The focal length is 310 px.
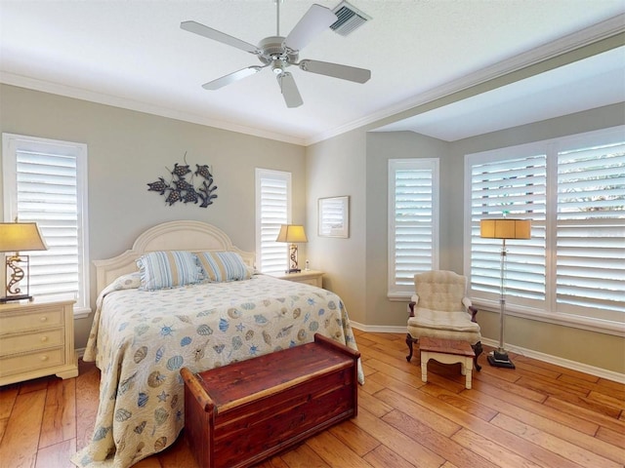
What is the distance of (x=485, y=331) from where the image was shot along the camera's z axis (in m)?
3.69

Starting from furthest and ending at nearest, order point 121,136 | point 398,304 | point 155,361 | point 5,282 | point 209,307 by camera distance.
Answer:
point 398,304, point 121,136, point 5,282, point 209,307, point 155,361

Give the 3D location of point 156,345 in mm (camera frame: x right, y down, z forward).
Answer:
(-955, 686, 1875)

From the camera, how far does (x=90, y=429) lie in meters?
2.12

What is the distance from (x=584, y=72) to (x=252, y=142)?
364 centimetres

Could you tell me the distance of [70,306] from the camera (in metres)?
2.81

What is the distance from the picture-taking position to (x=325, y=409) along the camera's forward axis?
2.12 m

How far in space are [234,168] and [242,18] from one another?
2.32m

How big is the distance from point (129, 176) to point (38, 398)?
7.33 ft

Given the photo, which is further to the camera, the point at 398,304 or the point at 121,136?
the point at 398,304

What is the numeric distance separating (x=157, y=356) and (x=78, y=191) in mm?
2359

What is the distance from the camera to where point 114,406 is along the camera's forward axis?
1.76 meters

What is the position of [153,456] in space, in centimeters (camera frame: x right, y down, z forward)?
(-98, 137, 188)

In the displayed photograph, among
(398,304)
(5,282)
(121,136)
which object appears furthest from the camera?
(398,304)

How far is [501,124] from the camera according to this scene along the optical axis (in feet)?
11.3

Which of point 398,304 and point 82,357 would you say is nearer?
point 82,357

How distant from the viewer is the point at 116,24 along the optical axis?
2.18m

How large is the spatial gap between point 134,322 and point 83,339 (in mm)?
1886

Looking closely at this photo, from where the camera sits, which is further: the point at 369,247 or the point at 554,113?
the point at 369,247

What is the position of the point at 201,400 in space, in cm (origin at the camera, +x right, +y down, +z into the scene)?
(-59, 89, 164)

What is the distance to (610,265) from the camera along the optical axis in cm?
281

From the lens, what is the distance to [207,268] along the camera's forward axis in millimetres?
3340

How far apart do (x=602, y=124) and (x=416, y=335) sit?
2.66 meters
